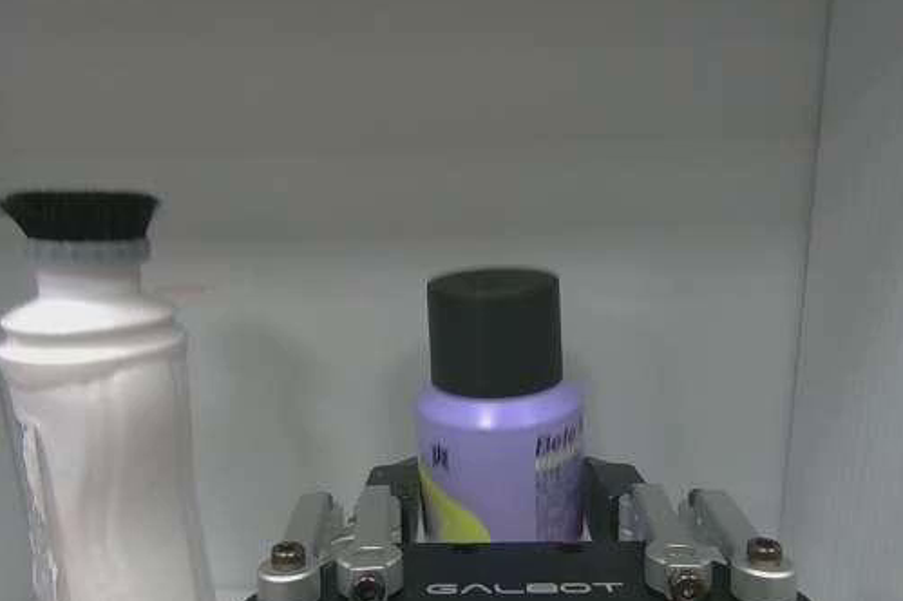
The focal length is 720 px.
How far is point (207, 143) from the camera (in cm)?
22.3
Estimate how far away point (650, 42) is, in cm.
21.1
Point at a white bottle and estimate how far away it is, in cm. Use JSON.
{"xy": [89, 353], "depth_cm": 15.4}
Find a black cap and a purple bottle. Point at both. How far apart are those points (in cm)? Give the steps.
Black cap: at (494, 317), depth ≈ 17.2 cm
Purple bottle: at (500, 417), depth ≈ 17.4 cm
Gap across the image ≈ 2.4 cm
Depth gap = 17.4 - 17.2 = 0.2 cm
Total distance = √(gap across the image² + depth gap²) = √(2.4² + 0.2²) = 2.4 cm
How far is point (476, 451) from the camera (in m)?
0.175
